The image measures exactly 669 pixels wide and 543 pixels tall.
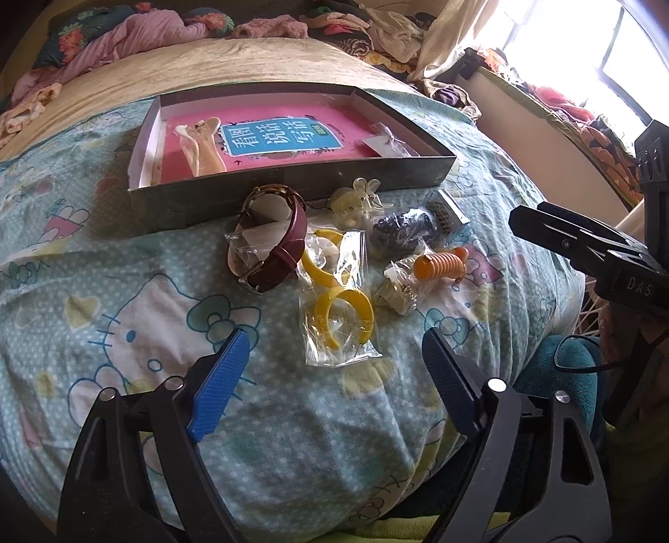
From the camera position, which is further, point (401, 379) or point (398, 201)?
point (398, 201)

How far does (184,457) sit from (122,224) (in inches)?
6.88

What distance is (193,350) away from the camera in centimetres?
11.5

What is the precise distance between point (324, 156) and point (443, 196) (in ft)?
0.39

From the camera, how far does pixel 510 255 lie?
0.22m

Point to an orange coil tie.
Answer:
[438,265]

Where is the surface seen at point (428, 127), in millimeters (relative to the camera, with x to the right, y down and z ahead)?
(175, -258, 404)

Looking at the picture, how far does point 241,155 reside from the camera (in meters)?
0.21

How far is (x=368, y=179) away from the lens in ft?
0.68

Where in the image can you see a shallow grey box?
(292,184)

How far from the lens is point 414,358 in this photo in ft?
0.48

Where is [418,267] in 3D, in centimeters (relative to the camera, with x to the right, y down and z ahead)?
(5.3, 0.1, 15.6)

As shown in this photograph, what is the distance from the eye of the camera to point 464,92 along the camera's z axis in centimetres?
123.1

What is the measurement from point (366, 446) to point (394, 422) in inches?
0.84

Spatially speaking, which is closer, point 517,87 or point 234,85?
point 234,85

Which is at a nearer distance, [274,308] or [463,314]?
[274,308]

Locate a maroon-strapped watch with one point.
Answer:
(272, 246)

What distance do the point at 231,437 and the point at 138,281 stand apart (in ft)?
0.34

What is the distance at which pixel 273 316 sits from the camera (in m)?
0.14

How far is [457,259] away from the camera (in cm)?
17.9
